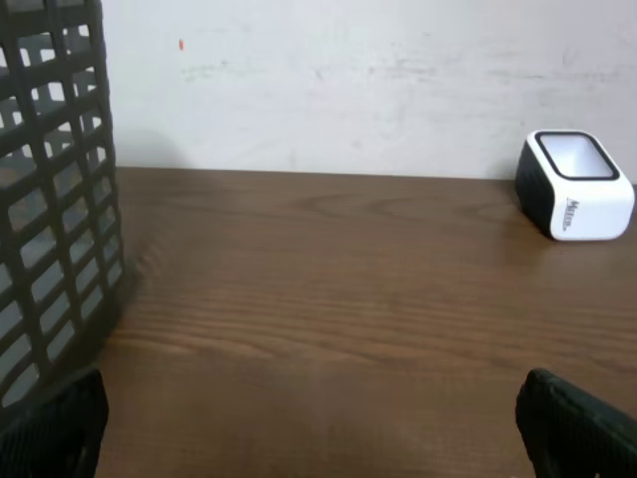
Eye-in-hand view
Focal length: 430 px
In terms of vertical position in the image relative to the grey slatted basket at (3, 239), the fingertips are further down.
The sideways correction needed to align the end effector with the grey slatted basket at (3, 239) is 14cm to the left.
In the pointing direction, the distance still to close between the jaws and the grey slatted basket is 11cm.
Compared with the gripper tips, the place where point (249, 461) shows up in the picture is lower.
